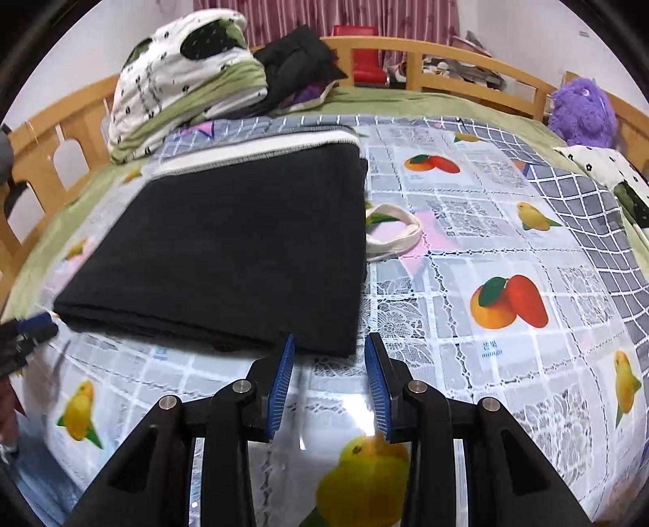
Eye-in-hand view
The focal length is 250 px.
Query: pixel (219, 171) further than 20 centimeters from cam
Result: Yes
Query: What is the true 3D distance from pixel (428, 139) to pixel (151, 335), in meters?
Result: About 0.484 meters, straight-line.
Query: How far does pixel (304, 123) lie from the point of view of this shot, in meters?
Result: Around 0.480 meters.
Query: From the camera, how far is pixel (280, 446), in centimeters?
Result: Estimated at 11.6 centimeters.
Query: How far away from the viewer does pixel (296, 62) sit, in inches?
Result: About 20.3 inches.
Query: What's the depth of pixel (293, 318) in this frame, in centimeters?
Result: Estimated at 14.2 centimeters.
